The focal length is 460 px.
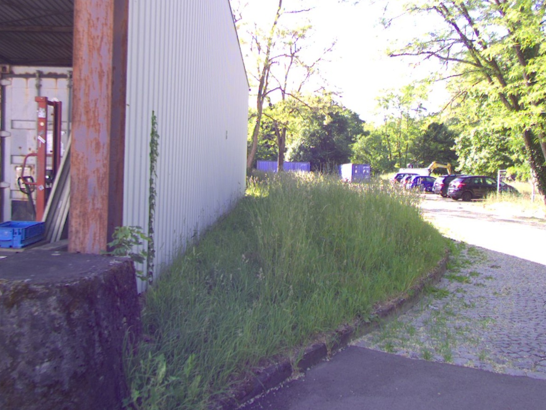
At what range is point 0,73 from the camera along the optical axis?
6.20 meters

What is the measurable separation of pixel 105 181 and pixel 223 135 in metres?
6.81

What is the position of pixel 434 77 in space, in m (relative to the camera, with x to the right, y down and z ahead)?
(7.43, -5.67, 21.39)

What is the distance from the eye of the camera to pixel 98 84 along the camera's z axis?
3334mm

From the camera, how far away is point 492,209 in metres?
22.2

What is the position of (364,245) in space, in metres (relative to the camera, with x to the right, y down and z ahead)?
(1.22, 0.52, 6.28)

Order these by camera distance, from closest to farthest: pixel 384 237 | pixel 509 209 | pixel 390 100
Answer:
pixel 384 237, pixel 509 209, pixel 390 100

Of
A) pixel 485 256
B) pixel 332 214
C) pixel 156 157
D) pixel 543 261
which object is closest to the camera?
pixel 156 157

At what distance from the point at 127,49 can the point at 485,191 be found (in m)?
30.6

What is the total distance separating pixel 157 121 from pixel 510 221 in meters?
14.8

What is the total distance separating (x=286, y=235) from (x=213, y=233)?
1.63 meters

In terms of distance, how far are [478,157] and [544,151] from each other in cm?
3659

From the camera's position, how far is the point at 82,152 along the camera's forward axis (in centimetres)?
338

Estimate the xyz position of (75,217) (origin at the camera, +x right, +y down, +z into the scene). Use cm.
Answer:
(-148, 9, 340)

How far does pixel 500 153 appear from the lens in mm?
51547

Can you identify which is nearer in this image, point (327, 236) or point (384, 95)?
point (327, 236)

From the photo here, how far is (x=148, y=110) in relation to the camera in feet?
14.4

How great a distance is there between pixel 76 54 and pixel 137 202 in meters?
1.40

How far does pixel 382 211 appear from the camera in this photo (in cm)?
826

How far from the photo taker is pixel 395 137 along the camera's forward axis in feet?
246

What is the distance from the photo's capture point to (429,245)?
7943mm

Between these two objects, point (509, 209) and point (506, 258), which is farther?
point (509, 209)

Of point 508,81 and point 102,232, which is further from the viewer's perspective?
point 508,81
